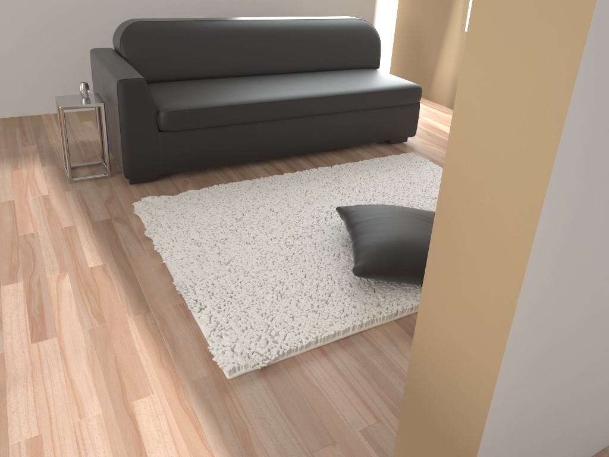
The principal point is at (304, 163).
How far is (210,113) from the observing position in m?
3.12

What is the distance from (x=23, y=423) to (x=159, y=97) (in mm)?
1987

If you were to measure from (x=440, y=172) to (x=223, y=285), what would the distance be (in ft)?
6.03

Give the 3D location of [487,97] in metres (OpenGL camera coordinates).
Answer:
(0.36, 0.13, -1.02)

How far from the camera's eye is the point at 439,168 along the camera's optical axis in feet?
11.7

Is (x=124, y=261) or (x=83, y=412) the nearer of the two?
(x=83, y=412)

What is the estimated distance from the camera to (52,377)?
5.72 feet

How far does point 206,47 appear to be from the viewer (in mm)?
3643

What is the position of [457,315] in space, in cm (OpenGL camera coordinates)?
(35, -34, -118)

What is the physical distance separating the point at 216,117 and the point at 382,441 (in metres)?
2.07

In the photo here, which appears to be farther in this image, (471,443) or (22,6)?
(22,6)

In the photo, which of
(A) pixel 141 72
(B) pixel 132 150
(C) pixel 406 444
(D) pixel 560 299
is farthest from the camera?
(A) pixel 141 72

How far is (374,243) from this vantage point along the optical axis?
2278 millimetres

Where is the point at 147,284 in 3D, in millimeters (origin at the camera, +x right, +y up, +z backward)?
(-670, -517, -2238)

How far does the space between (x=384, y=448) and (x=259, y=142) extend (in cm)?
214

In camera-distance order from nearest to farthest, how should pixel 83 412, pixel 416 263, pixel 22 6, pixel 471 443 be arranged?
1. pixel 471 443
2. pixel 83 412
3. pixel 416 263
4. pixel 22 6

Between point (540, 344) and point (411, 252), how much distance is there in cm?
110

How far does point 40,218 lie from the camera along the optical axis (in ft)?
8.86

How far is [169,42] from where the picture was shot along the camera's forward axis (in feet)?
11.6

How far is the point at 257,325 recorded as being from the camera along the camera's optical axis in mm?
1989

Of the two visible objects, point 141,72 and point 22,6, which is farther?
point 22,6

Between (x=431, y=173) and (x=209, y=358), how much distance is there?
2.08 meters

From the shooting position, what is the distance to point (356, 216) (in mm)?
2516
